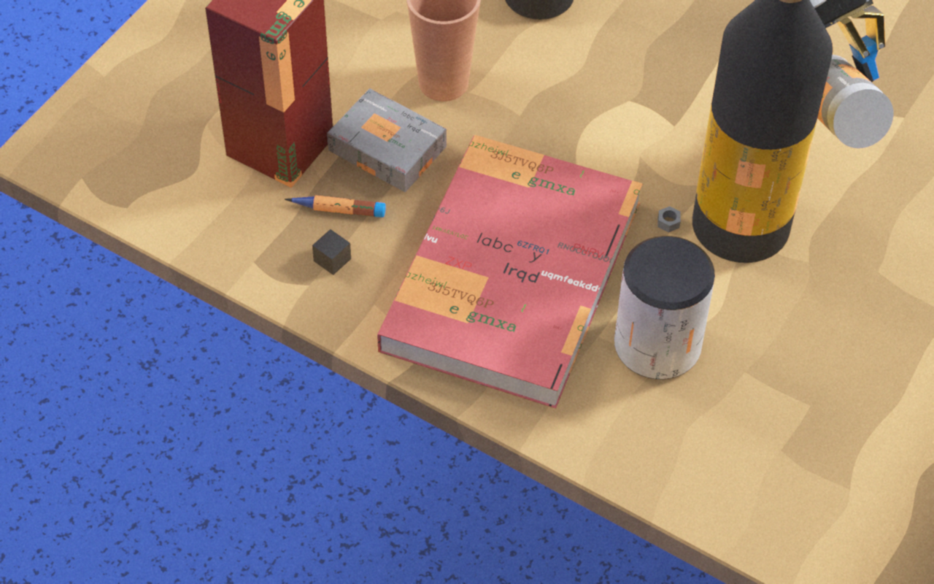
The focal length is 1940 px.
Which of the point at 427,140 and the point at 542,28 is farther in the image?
the point at 542,28

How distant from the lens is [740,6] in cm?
188.9

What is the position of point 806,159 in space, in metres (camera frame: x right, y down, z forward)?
(0.285, -0.111, 1.629)

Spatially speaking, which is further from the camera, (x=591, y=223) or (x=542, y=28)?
(x=542, y=28)

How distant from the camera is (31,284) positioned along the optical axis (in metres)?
2.500

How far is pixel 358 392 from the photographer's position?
2409 mm

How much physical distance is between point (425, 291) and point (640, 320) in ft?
0.638

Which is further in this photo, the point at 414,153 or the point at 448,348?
the point at 414,153

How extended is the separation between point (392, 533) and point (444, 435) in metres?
0.149

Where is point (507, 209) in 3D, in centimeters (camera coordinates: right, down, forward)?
(3.6, -7.2, 170.5)

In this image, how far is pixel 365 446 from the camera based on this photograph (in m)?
2.364

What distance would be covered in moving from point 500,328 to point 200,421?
0.840m

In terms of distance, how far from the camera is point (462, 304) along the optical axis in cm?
164.5

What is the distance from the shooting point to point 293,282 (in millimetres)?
1691

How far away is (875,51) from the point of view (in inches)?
65.91

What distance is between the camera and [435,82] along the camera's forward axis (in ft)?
5.873

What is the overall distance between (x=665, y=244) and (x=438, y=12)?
355 millimetres
